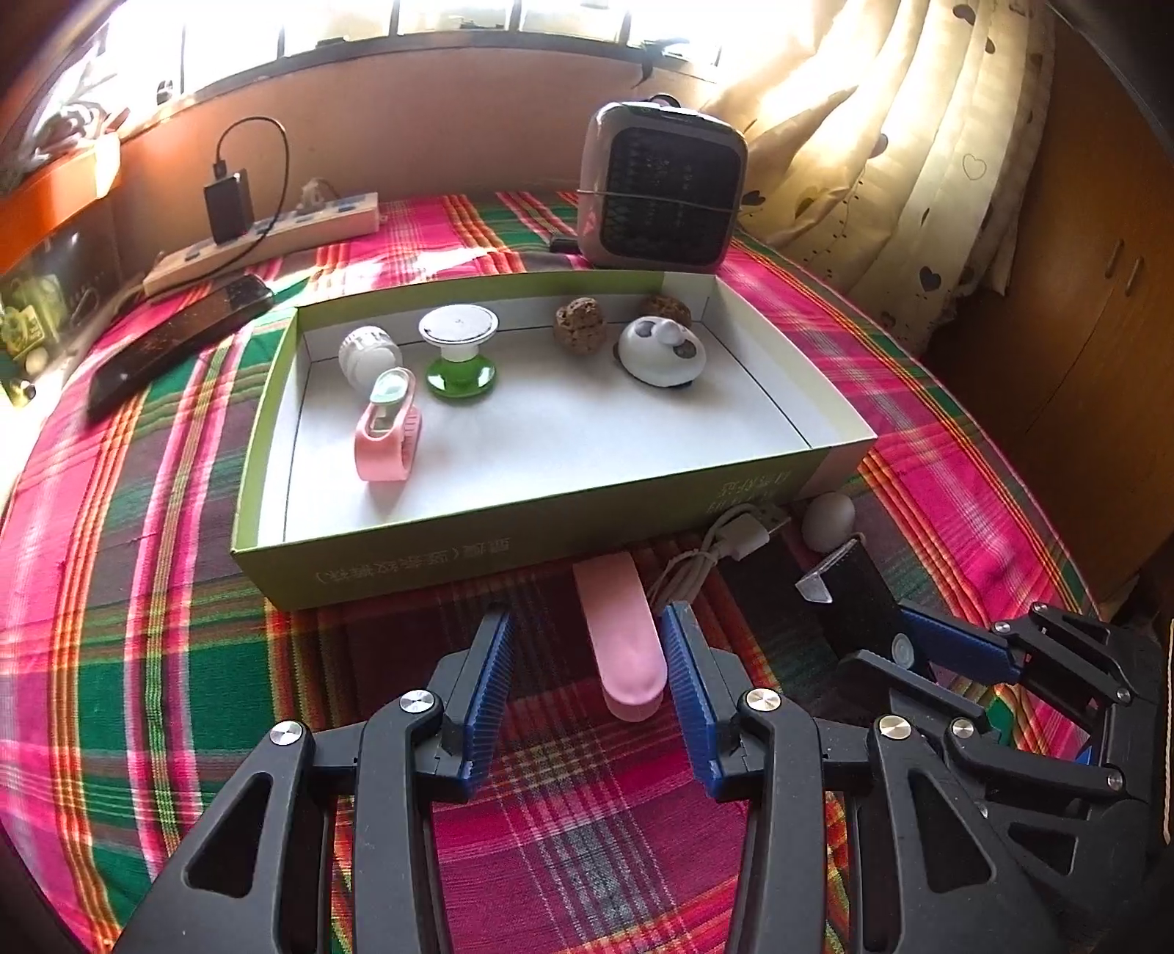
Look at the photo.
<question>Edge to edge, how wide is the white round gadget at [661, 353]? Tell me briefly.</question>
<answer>Around 0.044 m across.</answer>
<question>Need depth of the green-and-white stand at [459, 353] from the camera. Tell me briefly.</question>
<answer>About 0.178 m.</answer>
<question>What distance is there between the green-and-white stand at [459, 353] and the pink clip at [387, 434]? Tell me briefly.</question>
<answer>~0.052 m</answer>
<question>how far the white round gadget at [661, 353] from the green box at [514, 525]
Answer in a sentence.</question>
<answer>I'd say 0.129 m.</answer>
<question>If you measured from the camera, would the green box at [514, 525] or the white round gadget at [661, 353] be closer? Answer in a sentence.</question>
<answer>The closer one is the green box.</answer>
